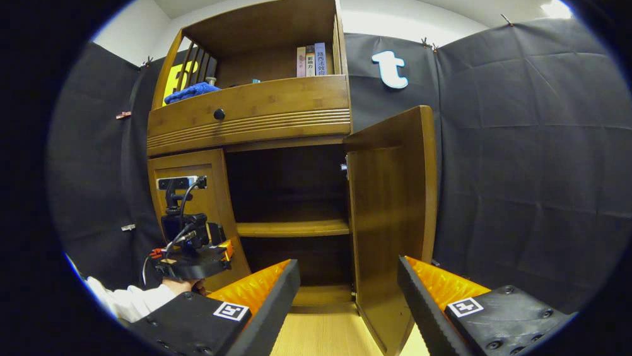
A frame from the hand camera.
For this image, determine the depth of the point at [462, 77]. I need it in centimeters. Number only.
75.1
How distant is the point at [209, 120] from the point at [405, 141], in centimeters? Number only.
42.6
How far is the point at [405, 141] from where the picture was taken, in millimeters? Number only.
154
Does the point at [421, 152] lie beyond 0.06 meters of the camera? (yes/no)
Yes
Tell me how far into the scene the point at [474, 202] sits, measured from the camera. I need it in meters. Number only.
0.779
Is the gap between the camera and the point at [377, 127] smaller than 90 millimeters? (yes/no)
No
